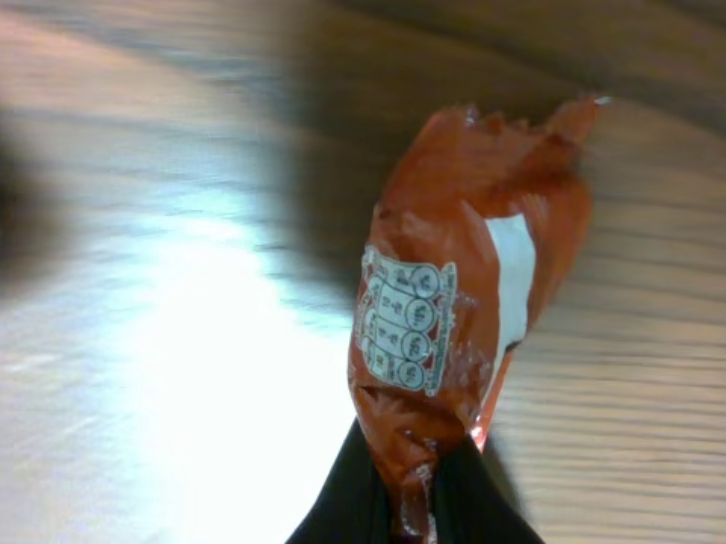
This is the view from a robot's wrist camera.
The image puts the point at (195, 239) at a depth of 9 centimetres.
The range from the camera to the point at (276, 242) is 9 centimetres.
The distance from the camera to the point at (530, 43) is 8 centimetres.
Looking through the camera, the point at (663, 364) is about 10 centimetres away.
